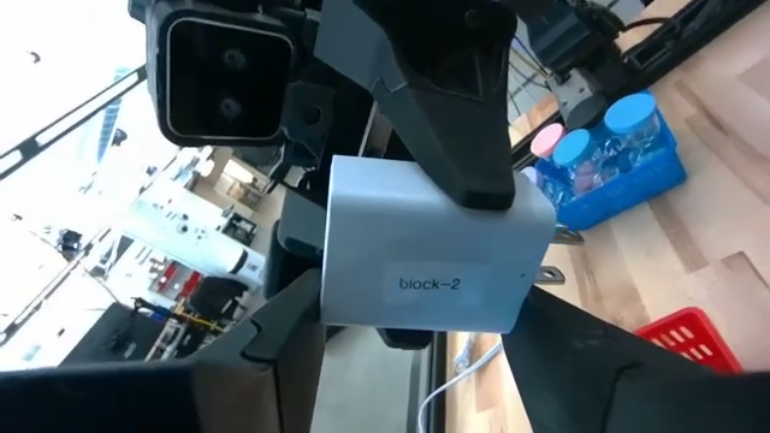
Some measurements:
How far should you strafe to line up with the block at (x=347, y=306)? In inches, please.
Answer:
That's 0.8 in left.
